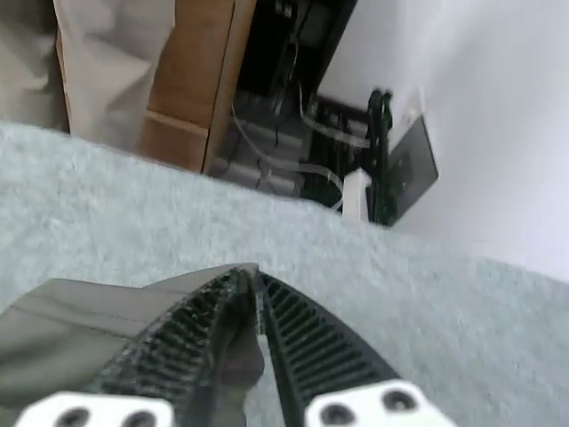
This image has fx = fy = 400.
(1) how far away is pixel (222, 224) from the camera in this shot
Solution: Close to 33.9 centimeters.
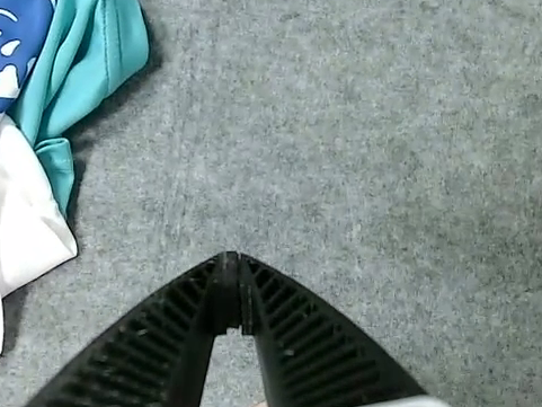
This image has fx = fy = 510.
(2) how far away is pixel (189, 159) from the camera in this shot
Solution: Close to 28.2 centimeters.
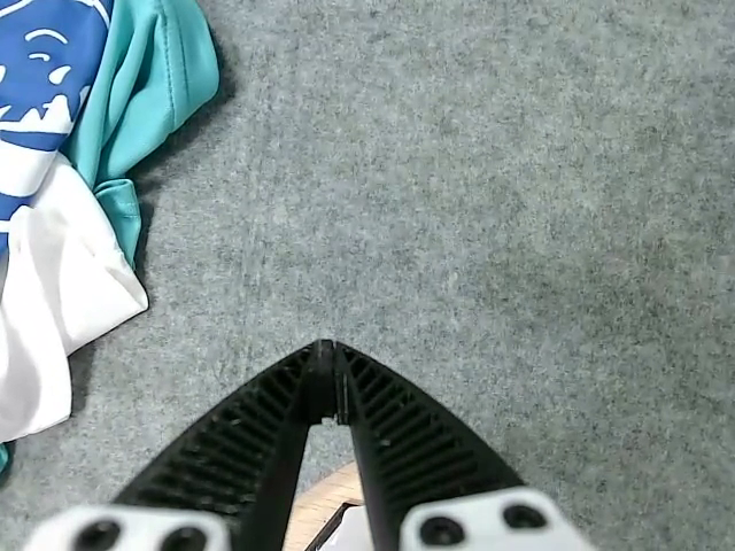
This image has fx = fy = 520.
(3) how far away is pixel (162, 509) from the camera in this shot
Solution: Close to 7.9 centimeters.
